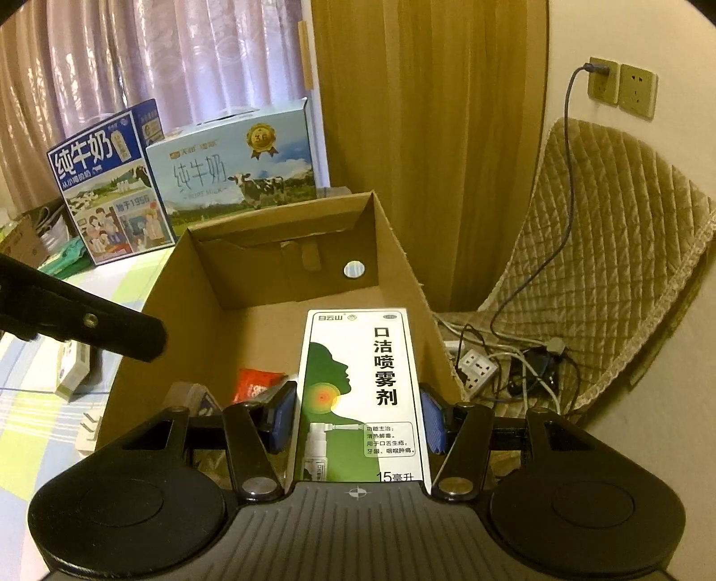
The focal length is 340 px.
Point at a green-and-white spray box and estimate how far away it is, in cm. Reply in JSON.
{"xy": [359, 428], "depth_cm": 12.2}
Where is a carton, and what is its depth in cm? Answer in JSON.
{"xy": [235, 164], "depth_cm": 47.3}
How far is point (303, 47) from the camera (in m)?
0.73
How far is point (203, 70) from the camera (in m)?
1.03
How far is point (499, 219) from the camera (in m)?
0.78
